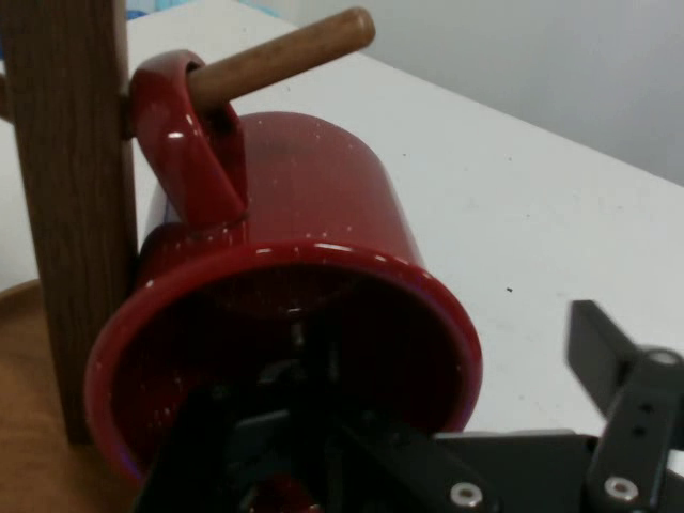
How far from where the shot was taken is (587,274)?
1.226ft

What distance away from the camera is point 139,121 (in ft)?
0.500

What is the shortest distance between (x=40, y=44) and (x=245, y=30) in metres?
0.448

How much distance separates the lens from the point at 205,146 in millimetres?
152

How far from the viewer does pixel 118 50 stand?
14.4cm

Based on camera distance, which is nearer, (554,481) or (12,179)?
(554,481)

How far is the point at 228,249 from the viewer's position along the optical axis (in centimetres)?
14.6

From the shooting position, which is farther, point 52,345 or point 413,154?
point 413,154

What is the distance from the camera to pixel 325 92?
0.494 m

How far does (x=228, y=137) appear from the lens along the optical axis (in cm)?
18.8

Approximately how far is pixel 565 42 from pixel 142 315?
797 millimetres

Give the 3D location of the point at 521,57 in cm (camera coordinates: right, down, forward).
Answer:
(23.1, -25.8, 84.5)

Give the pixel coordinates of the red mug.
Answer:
[309, 266]

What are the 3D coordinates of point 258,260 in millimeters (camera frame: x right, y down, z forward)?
(-19, 1, 146)

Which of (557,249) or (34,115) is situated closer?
(34,115)

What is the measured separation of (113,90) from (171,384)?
0.090 metres

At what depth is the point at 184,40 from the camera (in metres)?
0.520

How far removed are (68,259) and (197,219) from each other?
4.2cm
